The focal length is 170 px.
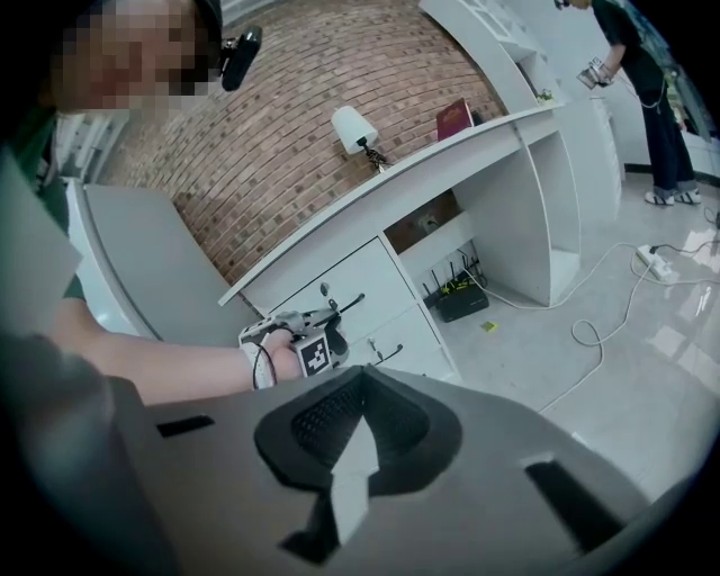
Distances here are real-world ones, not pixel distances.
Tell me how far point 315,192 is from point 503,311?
3.498ft

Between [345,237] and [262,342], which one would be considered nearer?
[262,342]

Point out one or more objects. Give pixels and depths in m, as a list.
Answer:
- drawer (348,275): 0.346 m
- router (461,297): 0.855 m

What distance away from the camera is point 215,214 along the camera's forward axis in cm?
70.2

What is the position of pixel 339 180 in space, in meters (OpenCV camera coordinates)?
(-0.103, -0.499, 0.750)

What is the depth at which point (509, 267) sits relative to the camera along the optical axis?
2.159 ft

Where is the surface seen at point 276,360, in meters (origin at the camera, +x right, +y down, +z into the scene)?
(-0.107, 0.098, 0.192)

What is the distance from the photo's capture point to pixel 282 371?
0.617ft

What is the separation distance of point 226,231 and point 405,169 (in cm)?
93.1

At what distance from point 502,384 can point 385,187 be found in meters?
0.71

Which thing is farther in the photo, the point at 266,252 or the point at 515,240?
the point at 266,252

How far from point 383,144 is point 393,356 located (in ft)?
3.08

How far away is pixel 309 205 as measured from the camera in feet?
2.53

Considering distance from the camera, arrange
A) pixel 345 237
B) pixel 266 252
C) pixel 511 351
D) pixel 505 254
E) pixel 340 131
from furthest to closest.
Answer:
pixel 266 252
pixel 505 254
pixel 340 131
pixel 511 351
pixel 345 237

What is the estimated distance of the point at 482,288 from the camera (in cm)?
83.6

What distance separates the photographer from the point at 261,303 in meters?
0.34

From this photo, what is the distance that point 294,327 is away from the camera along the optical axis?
243 mm

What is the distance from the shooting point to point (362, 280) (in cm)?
35.5
